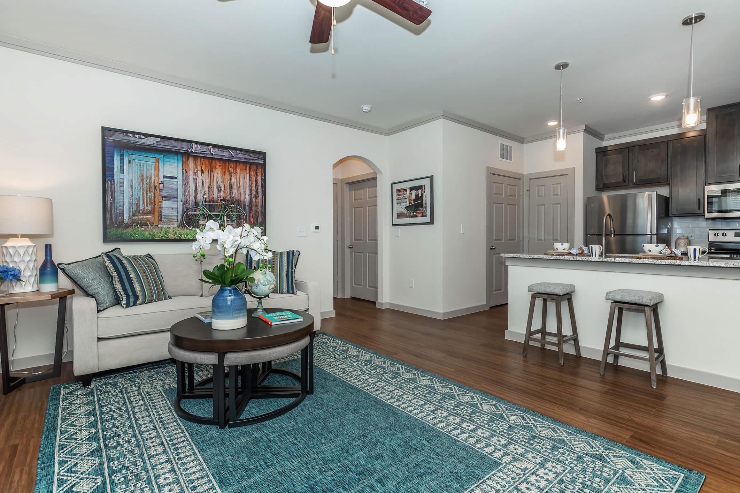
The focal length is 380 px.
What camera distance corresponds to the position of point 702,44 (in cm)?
312

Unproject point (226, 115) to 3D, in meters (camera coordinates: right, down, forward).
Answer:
(-1.57, -1.44, 4.15)

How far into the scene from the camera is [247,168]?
4.21 metres

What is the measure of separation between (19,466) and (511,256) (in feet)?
12.7

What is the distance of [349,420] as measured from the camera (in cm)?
219

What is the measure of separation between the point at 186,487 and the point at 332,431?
73 cm

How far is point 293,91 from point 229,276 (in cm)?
270

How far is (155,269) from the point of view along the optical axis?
11.1ft

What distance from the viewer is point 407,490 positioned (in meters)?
1.60

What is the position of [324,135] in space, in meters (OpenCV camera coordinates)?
(-0.60, -1.46, 4.97)

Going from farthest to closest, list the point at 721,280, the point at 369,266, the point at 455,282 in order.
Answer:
the point at 369,266
the point at 455,282
the point at 721,280

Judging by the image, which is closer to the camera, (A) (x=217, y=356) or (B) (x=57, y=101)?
(A) (x=217, y=356)

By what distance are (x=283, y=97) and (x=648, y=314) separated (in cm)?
409

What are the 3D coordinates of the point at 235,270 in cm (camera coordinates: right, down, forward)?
(-81, 15, 231)

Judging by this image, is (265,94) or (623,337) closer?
(623,337)

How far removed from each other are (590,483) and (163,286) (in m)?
3.35

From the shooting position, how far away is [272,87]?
4.08m

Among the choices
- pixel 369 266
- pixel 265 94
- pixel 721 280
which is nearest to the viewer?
pixel 721 280

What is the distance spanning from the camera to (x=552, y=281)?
11.9ft

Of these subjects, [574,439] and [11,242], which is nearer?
[574,439]

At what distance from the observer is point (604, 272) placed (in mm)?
3252

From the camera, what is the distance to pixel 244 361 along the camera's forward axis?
212 cm

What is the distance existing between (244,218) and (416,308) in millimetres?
2579
